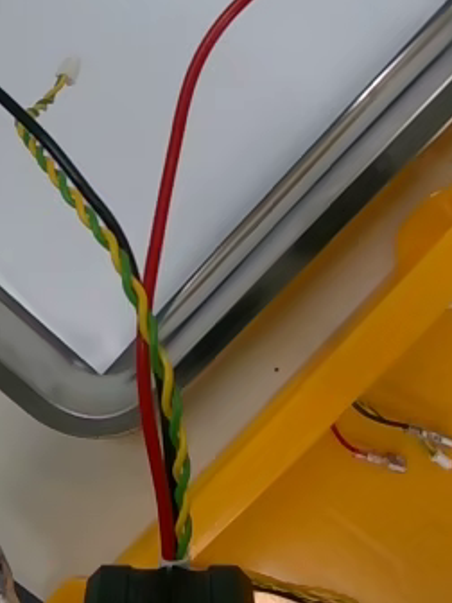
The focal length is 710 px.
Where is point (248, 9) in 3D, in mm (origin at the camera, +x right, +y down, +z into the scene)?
(8, -106, 251)

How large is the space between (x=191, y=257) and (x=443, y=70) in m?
0.12

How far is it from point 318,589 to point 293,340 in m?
0.12

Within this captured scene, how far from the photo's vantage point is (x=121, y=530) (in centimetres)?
33.7

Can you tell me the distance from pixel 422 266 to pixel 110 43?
0.459ft

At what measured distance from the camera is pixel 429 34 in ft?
0.82

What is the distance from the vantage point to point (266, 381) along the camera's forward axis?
12.08 inches

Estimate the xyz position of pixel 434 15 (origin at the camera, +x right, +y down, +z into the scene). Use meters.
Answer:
(0.074, -0.101, 0.248)

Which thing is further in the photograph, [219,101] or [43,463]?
[43,463]

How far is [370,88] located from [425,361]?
0.365 ft

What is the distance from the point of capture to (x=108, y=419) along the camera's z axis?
0.28 meters

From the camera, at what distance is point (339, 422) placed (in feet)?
1.00

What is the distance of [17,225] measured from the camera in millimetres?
285

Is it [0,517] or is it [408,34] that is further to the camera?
[0,517]

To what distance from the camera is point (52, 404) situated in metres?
0.28

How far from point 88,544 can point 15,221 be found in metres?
0.16

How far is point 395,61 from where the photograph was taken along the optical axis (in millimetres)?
254

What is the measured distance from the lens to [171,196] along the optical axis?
0.28 m

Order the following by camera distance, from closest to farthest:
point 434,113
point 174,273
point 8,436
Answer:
1. point 434,113
2. point 174,273
3. point 8,436

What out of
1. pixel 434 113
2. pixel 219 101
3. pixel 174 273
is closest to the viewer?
pixel 434 113

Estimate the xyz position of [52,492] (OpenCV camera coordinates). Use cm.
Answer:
(-8.1, 8.9, 33.4)

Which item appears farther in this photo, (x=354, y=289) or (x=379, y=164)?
(x=354, y=289)
